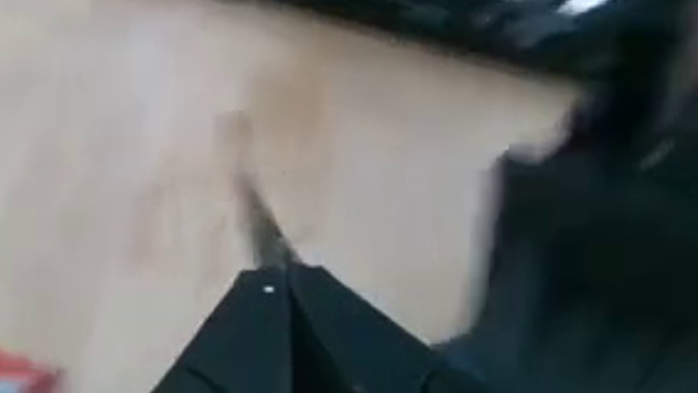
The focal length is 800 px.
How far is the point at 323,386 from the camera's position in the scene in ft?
0.27

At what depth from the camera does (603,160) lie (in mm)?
147

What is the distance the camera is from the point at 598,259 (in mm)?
142

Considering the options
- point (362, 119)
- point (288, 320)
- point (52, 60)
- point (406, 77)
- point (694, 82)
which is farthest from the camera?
point (406, 77)

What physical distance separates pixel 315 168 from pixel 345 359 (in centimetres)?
33.6

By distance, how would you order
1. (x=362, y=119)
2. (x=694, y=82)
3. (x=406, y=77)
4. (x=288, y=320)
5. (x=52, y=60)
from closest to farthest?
(x=288, y=320), (x=694, y=82), (x=52, y=60), (x=362, y=119), (x=406, y=77)

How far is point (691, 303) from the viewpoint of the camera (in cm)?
13.7

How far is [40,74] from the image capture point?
38.5cm

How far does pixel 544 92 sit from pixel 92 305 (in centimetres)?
35.2

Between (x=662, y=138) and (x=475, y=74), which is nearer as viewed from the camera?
(x=662, y=138)

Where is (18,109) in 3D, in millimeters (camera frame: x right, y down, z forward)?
(-160, -42, 362)

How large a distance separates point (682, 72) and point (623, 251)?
0.03m

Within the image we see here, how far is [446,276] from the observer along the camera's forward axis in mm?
393

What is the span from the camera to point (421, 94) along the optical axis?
0.50m

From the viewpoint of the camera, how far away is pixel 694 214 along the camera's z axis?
0.14 metres

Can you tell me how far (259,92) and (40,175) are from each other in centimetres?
14.3

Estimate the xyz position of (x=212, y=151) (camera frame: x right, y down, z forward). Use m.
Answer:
(-0.069, -0.023, 0.393)

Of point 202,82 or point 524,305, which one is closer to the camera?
point 524,305

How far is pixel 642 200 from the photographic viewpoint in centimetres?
14.1

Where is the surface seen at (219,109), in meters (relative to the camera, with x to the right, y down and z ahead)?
(-0.070, -0.047, 0.418)

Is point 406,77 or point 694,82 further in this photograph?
point 406,77

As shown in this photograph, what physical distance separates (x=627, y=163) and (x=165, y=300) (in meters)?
0.22

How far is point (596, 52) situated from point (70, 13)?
1.105 feet
